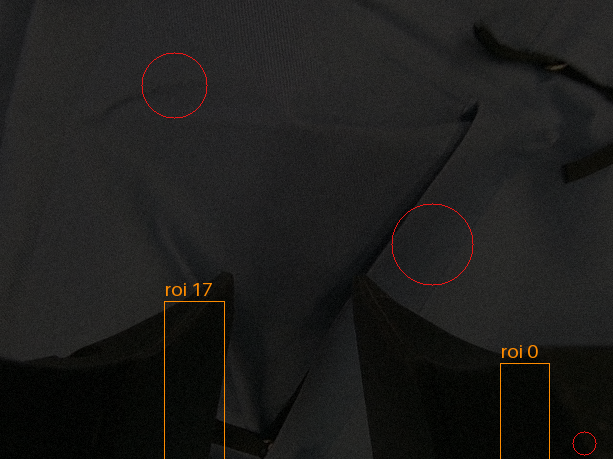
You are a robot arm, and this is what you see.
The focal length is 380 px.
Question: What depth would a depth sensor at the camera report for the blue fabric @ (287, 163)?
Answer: Roughly 16.6cm.

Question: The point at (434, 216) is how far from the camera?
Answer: Looks like 17.1cm.

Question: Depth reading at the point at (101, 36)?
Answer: I'd say 15.7cm.

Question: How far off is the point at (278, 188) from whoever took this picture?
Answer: The camera is 16.8cm from the point at (278, 188).

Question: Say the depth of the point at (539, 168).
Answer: Close to 17.7cm.

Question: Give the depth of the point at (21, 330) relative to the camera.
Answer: Around 16.3cm.

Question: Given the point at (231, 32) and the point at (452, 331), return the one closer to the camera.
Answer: That's the point at (231, 32).

